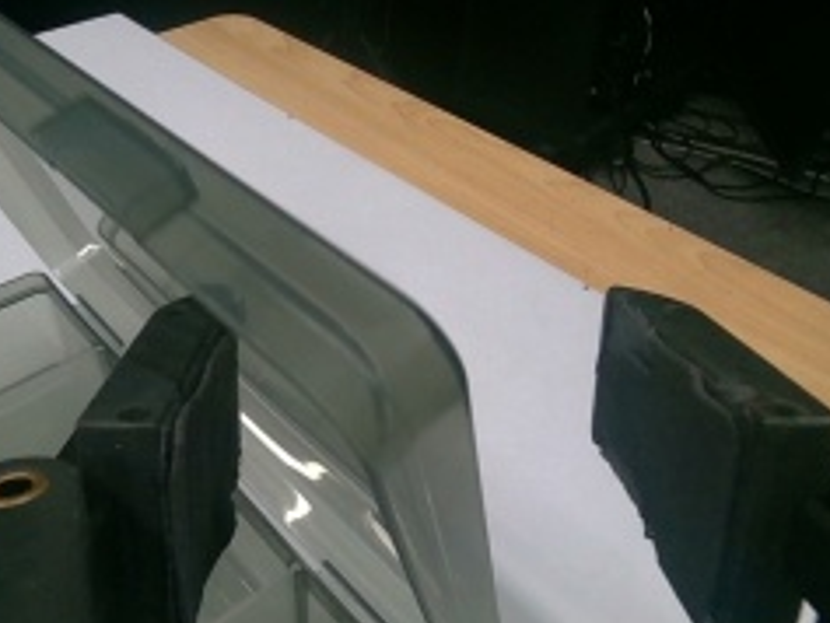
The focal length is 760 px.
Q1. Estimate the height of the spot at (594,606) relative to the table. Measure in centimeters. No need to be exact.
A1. 0 cm

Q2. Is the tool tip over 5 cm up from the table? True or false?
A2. True

